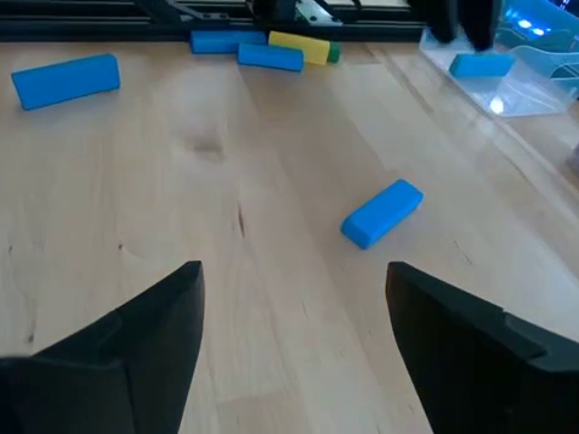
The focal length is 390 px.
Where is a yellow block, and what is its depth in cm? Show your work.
Pixel: (314, 47)
Opposite edges: (268, 40), (327, 54)
Apparent span = √((327 - 268)² + (54 - 40)²) = 61 px
Physical span ≈ 7.2 cm
Depth = focal length × physical span / apparent span = 390 × 7.2 / 61 = 46.0 cm
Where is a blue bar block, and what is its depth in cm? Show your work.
Pixel: (268, 56)
Opposite edges: (238, 52), (303, 61)
Apparent span = √((303 - 238)² + (61 - 52)²) = 66 px
Physical span ≈ 7.7 cm
Depth = focal length × physical span / apparent span = 390 × 7.7 / 66 = 45.5 cm
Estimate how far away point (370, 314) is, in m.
0.259
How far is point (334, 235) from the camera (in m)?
0.299
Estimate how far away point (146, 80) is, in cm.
40.7
